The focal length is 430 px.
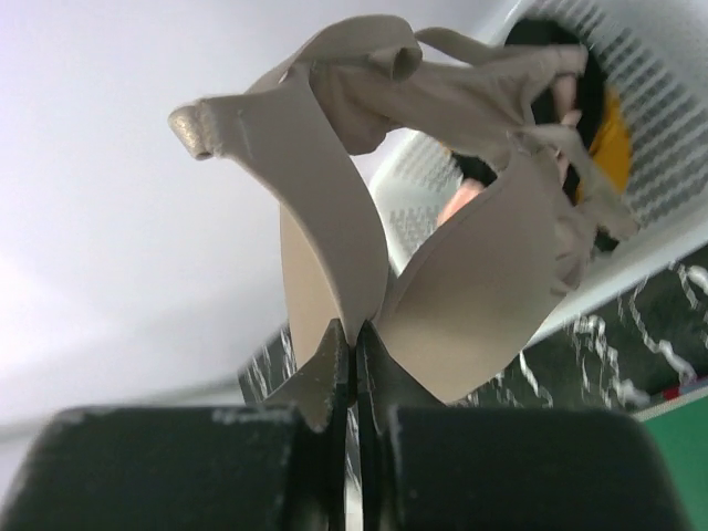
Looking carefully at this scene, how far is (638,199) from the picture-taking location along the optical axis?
37.7 cm

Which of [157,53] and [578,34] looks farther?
[578,34]

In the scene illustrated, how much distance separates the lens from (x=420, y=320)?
153 millimetres

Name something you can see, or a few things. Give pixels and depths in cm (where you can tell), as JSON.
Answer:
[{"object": "bra", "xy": [476, 288]}, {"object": "black garment", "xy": [592, 97], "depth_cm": 34.4}]

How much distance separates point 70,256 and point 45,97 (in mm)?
207

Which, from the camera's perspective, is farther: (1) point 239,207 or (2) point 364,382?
(1) point 239,207

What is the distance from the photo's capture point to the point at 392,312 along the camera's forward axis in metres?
0.146

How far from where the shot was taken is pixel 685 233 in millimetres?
319

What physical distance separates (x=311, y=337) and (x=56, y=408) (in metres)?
0.905

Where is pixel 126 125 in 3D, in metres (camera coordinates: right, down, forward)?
(-0.191, -0.119, 0.354)

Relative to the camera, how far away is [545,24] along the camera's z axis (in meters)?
0.372

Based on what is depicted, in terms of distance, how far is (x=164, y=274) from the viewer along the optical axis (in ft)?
1.872

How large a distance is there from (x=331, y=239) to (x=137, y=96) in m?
0.294

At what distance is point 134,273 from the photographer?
0.540 meters

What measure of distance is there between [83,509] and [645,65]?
1.533 feet

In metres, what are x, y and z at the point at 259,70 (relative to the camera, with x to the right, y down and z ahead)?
(-0.082, -0.166, 0.358)

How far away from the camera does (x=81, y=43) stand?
286 millimetres

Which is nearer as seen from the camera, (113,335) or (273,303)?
(113,335)
